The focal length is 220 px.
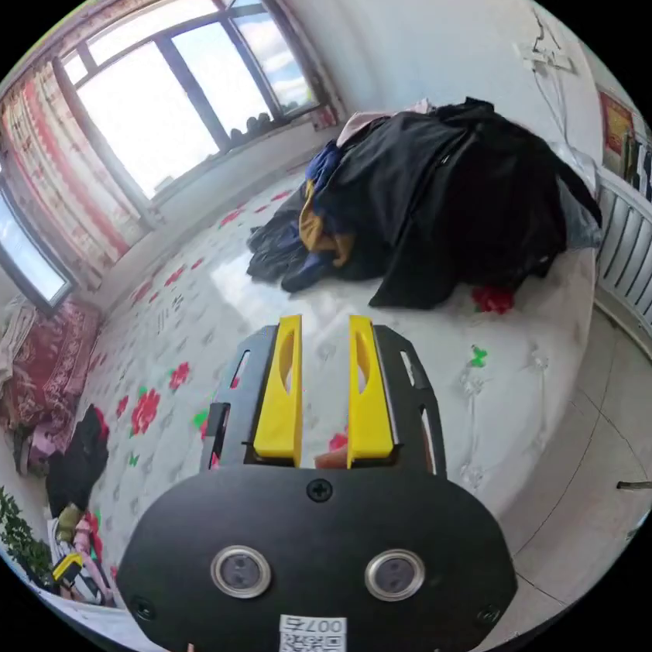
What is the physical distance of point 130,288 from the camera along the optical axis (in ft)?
4.349

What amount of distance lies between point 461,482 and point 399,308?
295 mm

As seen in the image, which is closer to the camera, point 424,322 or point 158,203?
point 424,322

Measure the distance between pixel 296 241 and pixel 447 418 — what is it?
58.0 cm

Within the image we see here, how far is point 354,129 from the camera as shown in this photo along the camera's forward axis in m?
0.523

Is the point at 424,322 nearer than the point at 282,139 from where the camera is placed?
Yes

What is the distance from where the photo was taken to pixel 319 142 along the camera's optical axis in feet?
5.186

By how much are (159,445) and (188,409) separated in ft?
0.426

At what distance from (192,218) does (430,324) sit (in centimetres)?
181.7

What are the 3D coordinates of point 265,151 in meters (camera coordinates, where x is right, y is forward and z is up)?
(-0.473, 1.420, 1.434)

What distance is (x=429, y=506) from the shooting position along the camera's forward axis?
40 millimetres

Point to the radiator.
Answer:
(639, 253)

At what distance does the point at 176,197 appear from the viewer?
1.257 m

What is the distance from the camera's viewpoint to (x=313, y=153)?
1.594 m

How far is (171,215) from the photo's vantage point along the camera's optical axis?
130.1 centimetres

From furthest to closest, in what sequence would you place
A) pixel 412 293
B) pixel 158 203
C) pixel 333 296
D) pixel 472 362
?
pixel 158 203 → pixel 333 296 → pixel 412 293 → pixel 472 362

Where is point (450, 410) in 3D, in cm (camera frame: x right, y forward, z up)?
(17.1, 26.1, -11.4)

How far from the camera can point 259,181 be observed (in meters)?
1.482
